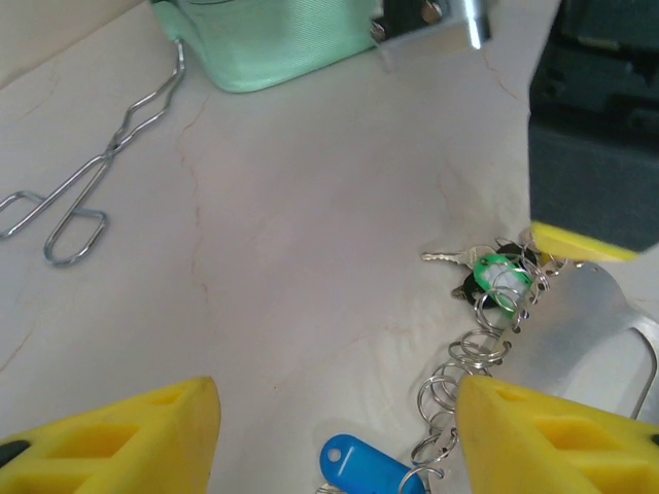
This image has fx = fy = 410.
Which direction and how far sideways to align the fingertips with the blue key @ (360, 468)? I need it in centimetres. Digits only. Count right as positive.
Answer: 1.2
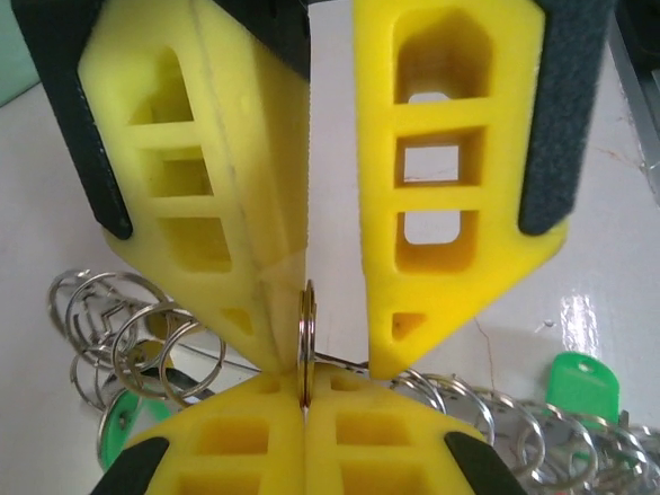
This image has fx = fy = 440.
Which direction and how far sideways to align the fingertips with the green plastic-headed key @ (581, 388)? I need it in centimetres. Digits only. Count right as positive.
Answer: 10.2
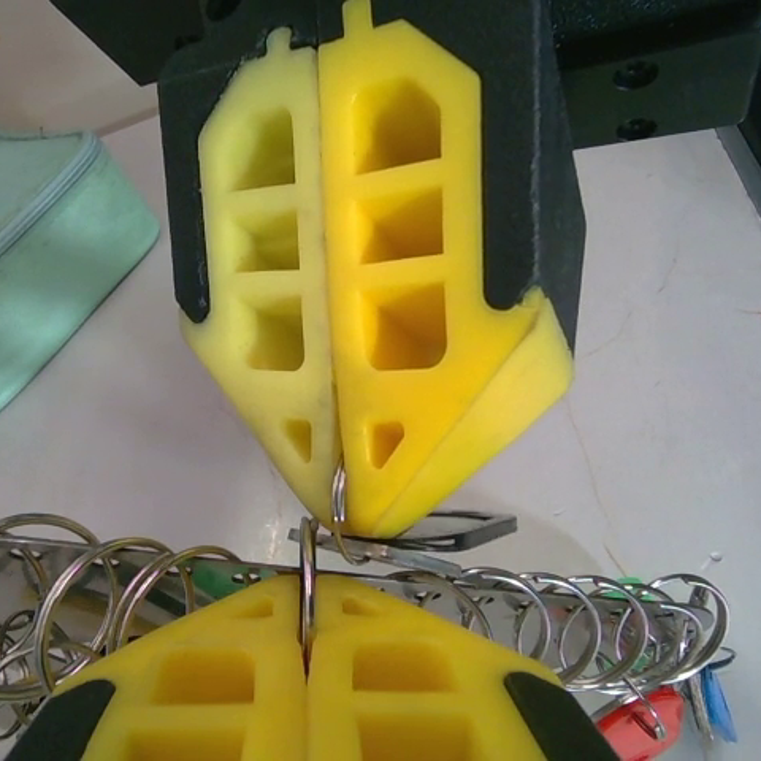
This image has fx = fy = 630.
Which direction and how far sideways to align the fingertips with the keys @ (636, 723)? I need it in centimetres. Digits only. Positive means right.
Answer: 8.8
